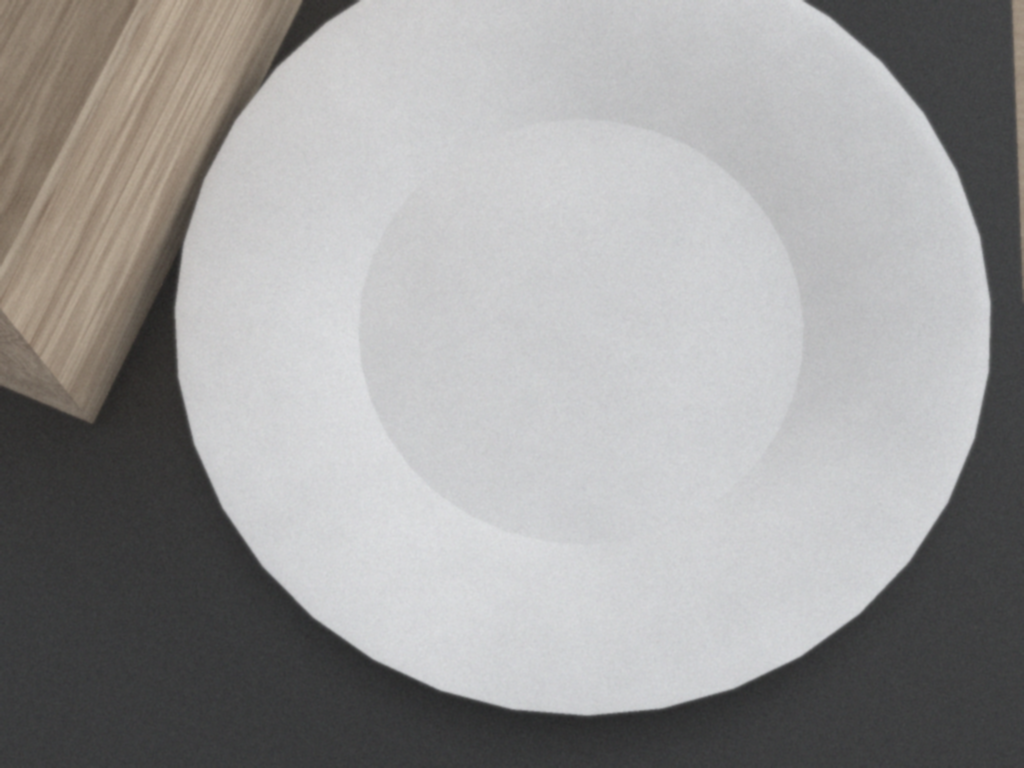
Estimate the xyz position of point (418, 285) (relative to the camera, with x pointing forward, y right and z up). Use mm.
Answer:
(437, -19, 20)

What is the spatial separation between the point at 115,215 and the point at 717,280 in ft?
0.403

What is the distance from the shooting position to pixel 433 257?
439 mm

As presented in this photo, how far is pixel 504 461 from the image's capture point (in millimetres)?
427

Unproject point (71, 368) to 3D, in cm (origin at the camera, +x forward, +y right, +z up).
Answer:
(40.8, -8.4, 0.3)

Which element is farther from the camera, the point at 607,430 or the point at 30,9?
the point at 30,9

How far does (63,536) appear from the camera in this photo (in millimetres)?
428

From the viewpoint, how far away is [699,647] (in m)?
0.405

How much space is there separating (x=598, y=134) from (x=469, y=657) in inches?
4.53

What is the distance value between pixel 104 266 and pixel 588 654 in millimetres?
118

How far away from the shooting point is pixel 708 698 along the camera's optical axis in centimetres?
41.7

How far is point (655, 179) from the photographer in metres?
0.443

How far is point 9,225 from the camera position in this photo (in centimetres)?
44.3

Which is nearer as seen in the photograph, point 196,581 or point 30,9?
point 196,581

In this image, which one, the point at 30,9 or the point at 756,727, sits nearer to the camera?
the point at 756,727

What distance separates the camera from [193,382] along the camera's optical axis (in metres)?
0.419

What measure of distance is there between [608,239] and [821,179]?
4.5 cm

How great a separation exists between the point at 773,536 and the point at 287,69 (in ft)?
0.449

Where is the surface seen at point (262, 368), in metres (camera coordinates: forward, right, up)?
(0.424, -0.050, 0.003)

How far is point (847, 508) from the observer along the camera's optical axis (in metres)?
0.414
